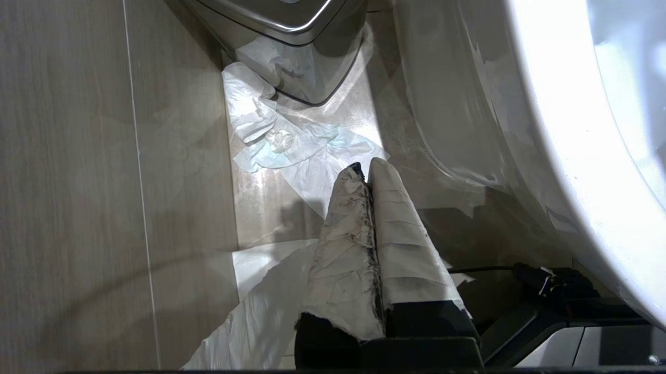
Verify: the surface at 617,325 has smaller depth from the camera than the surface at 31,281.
no
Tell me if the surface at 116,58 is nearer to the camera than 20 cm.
no
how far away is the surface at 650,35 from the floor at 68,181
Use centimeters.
59.1
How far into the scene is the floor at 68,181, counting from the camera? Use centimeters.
26.6
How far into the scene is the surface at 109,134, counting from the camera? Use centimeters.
32.1
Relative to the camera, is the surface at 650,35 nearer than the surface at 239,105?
yes
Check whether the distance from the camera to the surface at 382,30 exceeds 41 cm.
yes
